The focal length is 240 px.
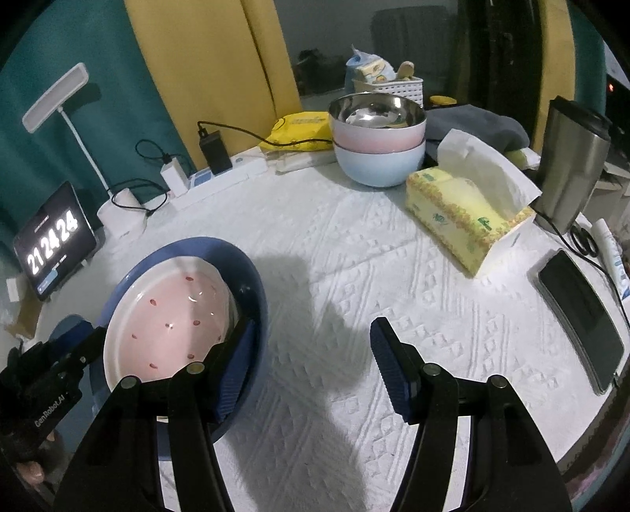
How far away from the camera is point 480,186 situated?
17.5 centimetres

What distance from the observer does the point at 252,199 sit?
34.8cm

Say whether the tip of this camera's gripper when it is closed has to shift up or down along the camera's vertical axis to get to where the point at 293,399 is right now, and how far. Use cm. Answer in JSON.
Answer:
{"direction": "down", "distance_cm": 7.3}

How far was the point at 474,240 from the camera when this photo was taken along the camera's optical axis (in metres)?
0.17

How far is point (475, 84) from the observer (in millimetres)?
617

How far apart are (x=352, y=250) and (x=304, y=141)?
0.634 ft

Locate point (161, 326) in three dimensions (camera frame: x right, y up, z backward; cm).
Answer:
(-12.7, -5.9, -17.1)

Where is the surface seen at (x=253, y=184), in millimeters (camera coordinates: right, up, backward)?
(-94, 117, -374)

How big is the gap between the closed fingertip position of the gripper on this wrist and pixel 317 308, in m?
0.08

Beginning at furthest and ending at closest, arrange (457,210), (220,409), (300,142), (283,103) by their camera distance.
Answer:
(283,103)
(300,142)
(457,210)
(220,409)

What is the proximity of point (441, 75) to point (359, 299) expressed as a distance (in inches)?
47.24

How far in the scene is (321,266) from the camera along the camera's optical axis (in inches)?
9.48

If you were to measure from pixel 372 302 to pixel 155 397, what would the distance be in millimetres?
178

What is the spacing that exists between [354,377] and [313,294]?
86 millimetres

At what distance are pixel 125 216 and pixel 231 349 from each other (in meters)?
0.44

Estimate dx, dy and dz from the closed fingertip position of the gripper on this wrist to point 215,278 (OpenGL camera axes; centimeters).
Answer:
(-6.5, 2.2, -2.3)

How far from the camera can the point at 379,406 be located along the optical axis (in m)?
0.15

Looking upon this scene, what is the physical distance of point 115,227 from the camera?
0.35 meters

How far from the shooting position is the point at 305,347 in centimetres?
19.1

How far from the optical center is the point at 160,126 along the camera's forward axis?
352 mm

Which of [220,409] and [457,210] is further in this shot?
[457,210]

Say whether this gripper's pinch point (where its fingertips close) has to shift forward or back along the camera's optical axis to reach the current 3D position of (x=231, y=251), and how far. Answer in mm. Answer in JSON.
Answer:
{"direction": "forward", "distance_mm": 31}

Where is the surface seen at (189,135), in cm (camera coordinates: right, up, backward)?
(-22.0, 21.9, -35.7)

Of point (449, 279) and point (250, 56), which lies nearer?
point (449, 279)

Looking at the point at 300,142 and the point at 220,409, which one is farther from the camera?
the point at 300,142

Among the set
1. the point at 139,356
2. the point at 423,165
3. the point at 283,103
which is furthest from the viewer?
the point at 283,103

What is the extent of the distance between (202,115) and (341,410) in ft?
1.49
